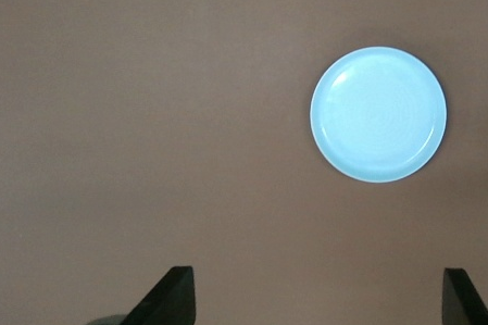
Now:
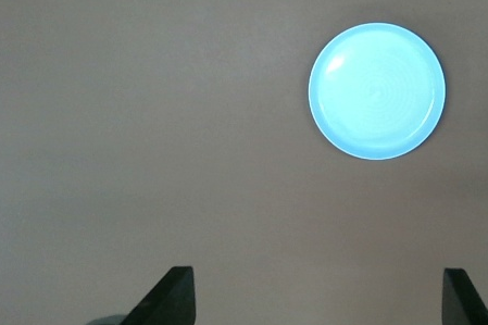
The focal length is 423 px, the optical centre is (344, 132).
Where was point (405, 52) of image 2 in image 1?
[407, 76]
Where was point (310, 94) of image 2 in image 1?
[312, 115]
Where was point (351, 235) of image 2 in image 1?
[350, 256]
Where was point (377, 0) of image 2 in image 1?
[380, 24]
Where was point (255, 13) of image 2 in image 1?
[259, 34]
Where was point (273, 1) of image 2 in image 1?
[276, 22]
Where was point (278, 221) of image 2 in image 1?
[277, 240]
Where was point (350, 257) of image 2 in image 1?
[348, 277]
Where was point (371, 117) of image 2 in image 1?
[372, 140]
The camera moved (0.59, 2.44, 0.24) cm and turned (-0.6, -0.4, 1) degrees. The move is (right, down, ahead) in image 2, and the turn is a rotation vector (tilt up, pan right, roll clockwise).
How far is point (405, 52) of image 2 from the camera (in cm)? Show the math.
Same point in image 1: (407, 76)
Lens distortion: small
With the camera's turn undone = (407, 76) rotated by (0.6, 0.4, -1) degrees = (409, 70)
Disparity in y = 70 - 52 = 18 px
Pixels from centre = 70 - 132 = -62 px
Depth = (focal length * move down - pixels from centre * move ahead) / disparity = (423 * 2.44 - (-62) * 0.24) / 18 = (1032.12 - (-14.88)) / 18 = 1047 / 18 = 58.2 cm
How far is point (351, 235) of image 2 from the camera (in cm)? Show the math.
Same point in image 1: (350, 256)
Lens distortion: small
With the camera's turn undone = (350, 256) rotated by (0.6, 0.4, -1) degrees = (355, 251)
Disparity in y = 251 - 235 = 16 px
Pixels from centre = 251 - 132 = 119 px
Depth = (focal length * move down - pixels from centre * move ahead) / disparity = (423 * 2.44 - 119 * 0.24) / 16 = (1032.12 - 28.56) / 16 = 1003.56 / 16 = 62.7 cm
